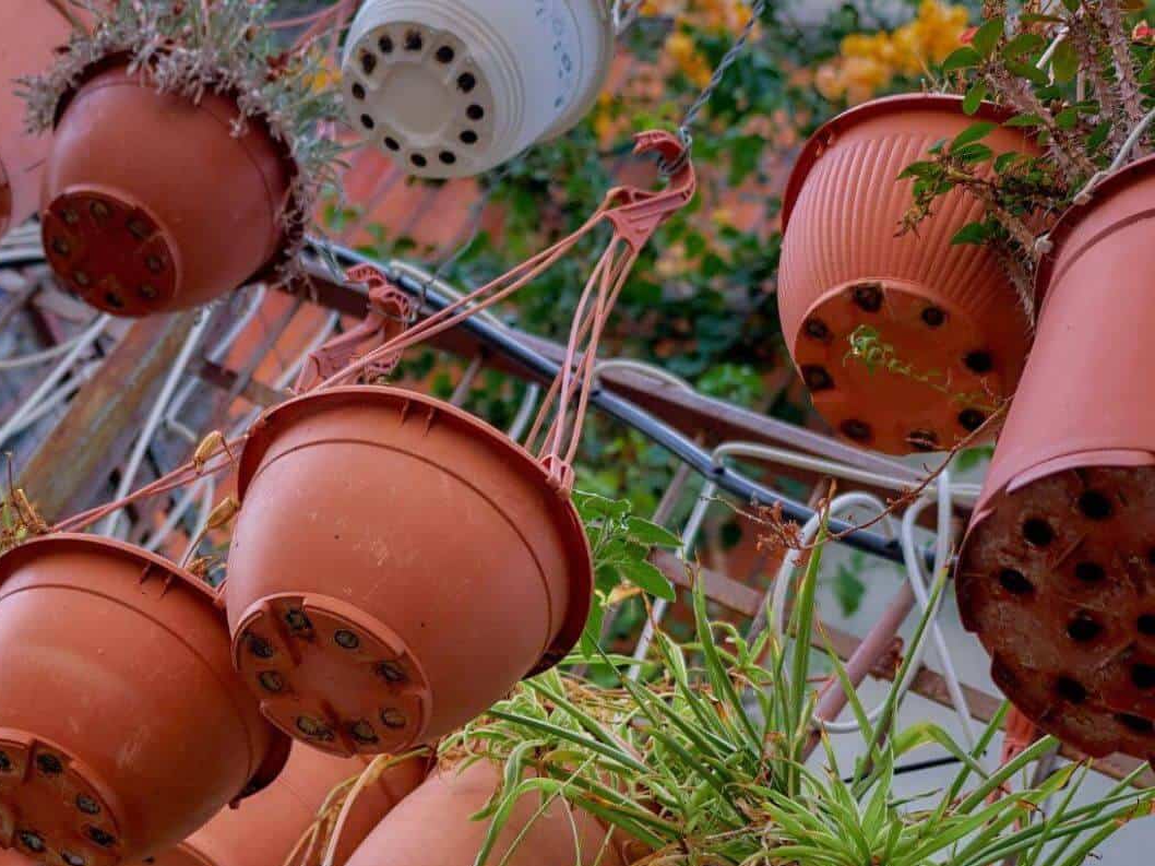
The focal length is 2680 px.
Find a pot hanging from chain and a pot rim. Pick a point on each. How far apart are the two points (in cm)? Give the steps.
Pot hanging from chain: at (419, 520), depth ≈ 160.4 cm
Pot rim: at (495, 442), depth ≈ 163.6 cm
Gap in the image plane ≈ 6.5 cm
Depth gap = 163.6 - 160.4 = 3.2 cm
Distance = √(gap in the image plane² + depth gap²) = √(6.5² + 3.2²) = 7.2 cm
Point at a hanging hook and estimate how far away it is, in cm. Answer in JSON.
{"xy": [653, 204], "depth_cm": 180.7}
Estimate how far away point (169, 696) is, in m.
1.746
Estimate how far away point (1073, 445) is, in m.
1.452
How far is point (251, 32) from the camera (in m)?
2.193
